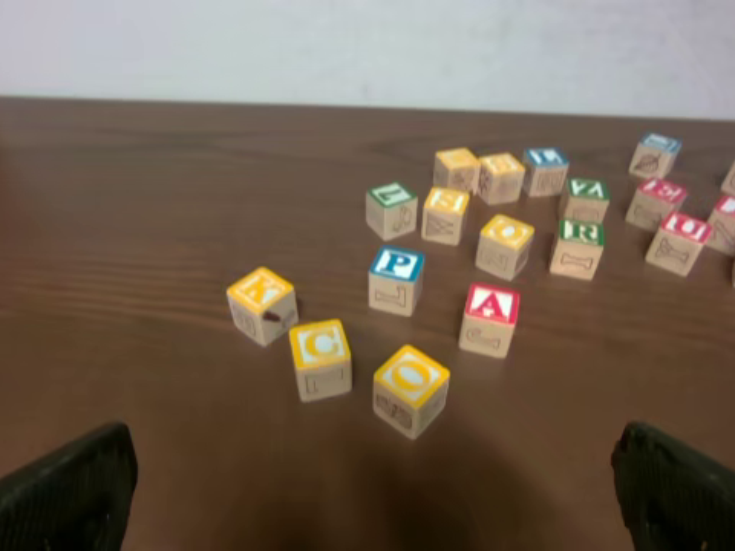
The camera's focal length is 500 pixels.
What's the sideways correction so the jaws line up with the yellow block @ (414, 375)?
2.3 centimetres right.
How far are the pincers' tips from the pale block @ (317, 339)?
17.9 centimetres.
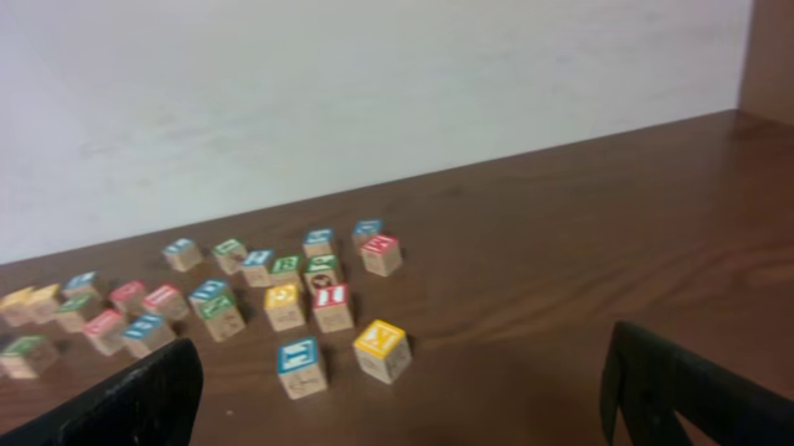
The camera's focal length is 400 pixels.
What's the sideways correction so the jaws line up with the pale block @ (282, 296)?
10.6 centimetres left.
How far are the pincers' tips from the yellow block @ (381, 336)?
22.1 centimetres.
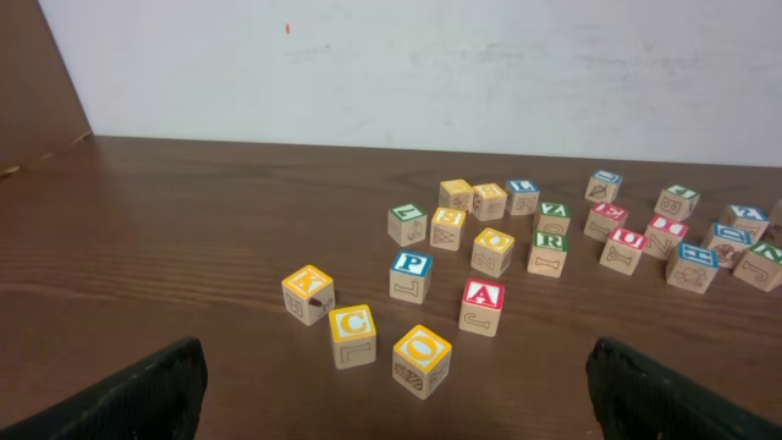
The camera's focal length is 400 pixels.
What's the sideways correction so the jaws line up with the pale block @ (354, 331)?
2.6 centimetres left.
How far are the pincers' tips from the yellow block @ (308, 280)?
23.2 centimetres.
